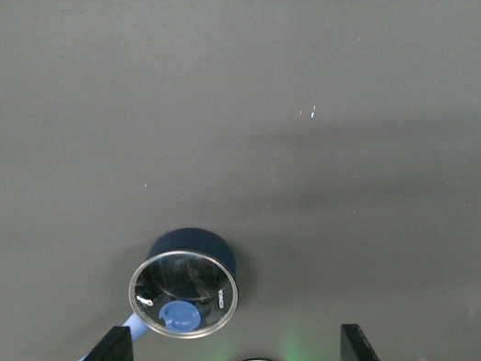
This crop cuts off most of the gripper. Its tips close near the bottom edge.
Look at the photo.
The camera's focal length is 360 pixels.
Need depth of the saucepan near column 187, row 287 from the camera. [millimetres]
=> 592 mm
Should the end effector go left or right so it's aligned with the saucepan near column 187, row 287?
=> Left
